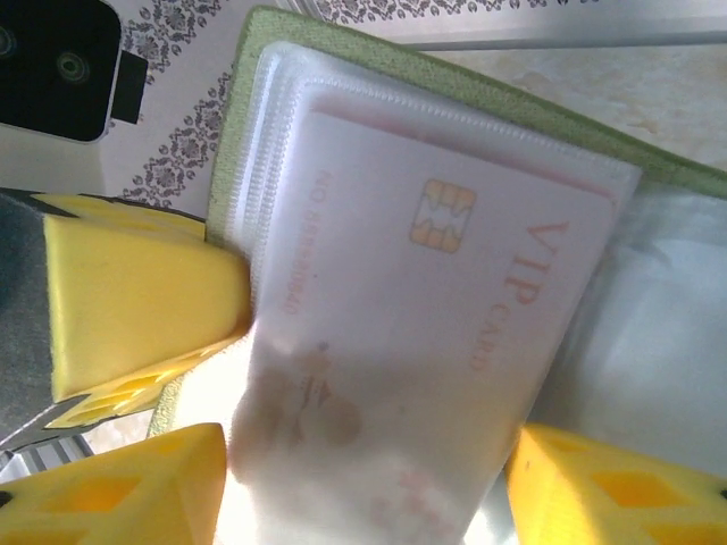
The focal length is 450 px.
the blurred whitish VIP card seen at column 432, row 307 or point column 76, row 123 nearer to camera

Looks like the blurred whitish VIP card seen at column 432, row 307.

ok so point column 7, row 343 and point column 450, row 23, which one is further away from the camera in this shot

Point column 450, row 23 is further away.

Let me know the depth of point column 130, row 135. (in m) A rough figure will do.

Around 0.63 m.

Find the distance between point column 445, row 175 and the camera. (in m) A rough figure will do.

Around 0.07 m.

